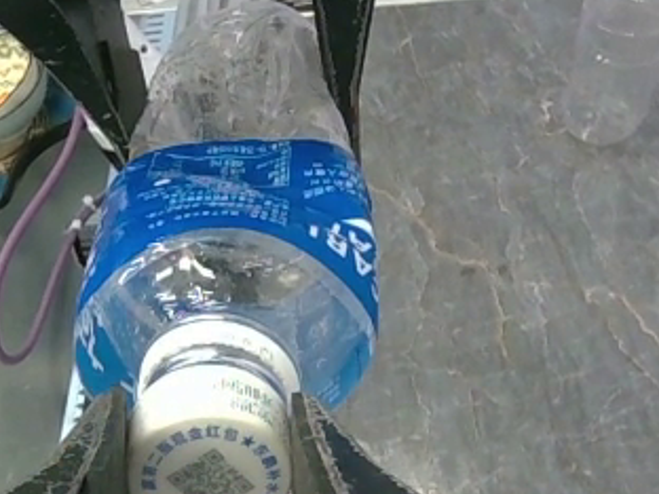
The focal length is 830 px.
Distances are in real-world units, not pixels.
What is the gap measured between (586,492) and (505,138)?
29.1cm

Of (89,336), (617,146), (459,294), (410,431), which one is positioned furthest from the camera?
(617,146)

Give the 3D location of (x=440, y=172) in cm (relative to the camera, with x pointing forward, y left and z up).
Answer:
(68.5, -8.7, 5.9)

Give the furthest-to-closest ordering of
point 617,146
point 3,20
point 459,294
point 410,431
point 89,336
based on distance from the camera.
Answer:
1. point 617,146
2. point 459,294
3. point 410,431
4. point 3,20
5. point 89,336

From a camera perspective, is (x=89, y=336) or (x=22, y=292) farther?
(x=22, y=292)

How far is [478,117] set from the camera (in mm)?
712

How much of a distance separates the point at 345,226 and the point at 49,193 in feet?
1.761

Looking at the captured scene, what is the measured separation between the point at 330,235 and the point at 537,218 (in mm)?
499

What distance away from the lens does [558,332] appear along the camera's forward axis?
60.5 centimetres

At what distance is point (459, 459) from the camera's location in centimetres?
56.1

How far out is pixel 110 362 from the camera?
169 mm

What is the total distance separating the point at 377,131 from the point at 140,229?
0.553 m

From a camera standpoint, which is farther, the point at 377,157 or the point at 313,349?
the point at 377,157

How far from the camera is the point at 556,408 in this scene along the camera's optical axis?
575mm

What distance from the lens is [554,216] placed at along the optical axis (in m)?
0.655

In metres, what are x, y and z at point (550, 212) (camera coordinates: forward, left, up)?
(0.657, -0.166, 0.025)

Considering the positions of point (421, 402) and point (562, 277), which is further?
point (562, 277)

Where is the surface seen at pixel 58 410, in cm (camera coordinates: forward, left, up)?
(59.8, 20.5, -12.4)

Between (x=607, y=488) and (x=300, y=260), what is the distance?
442 mm

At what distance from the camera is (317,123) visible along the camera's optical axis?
0.232 metres

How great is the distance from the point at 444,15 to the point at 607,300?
31.0 centimetres

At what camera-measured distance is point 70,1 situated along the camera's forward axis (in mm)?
239

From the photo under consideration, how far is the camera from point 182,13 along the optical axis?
0.807 meters
